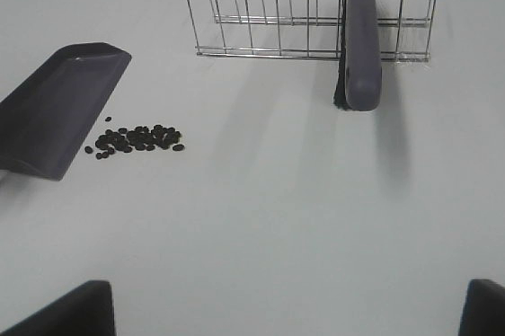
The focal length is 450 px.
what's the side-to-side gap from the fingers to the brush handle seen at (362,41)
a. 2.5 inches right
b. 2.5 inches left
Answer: a.
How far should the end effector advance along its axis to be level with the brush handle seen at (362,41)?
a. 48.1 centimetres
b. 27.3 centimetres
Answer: b.
